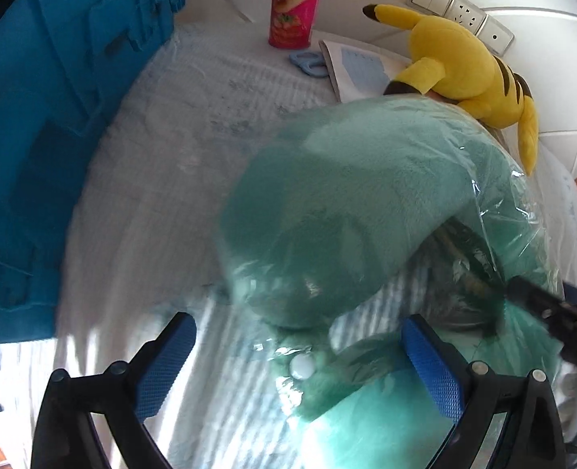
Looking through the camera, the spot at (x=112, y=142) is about 8.3 inches away.
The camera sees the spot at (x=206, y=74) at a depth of 10.2 inches.
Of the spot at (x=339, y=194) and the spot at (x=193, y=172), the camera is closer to the spot at (x=339, y=194).
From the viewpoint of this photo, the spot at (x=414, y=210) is 3.9 inches away.
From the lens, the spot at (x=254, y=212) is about 4.3 inches away.
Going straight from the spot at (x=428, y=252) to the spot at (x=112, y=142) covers 13.5 inches.
